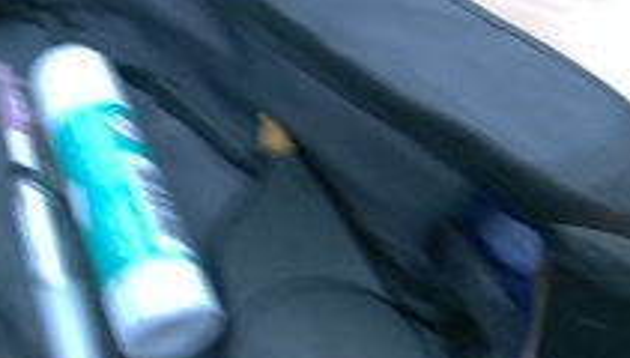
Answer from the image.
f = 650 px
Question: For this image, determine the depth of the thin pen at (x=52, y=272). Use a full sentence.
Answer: From where the picture was taken, the thin pen at (x=52, y=272) is about 165mm away.

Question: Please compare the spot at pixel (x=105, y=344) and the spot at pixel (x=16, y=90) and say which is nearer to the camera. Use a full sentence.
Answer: For the spot at pixel (x=105, y=344) versus the spot at pixel (x=16, y=90), closer to the camera is the spot at pixel (x=105, y=344).

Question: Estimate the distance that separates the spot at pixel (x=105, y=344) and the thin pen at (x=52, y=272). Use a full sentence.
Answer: A string stretched from the spot at pixel (x=105, y=344) to the thin pen at (x=52, y=272) would measure 26mm.

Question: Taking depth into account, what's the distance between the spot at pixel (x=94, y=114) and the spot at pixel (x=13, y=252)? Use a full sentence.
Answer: Measured point to point, the spot at pixel (x=94, y=114) and the spot at pixel (x=13, y=252) are 45mm apart.

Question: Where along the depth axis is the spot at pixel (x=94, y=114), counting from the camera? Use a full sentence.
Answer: The distance from the camera to the spot at pixel (x=94, y=114) is 179mm.

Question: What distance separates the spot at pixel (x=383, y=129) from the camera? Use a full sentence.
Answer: The depth of the spot at pixel (x=383, y=129) is 167mm.

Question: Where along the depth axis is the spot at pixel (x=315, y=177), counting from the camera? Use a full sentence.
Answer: In this image, the depth of the spot at pixel (x=315, y=177) is roughly 181mm.

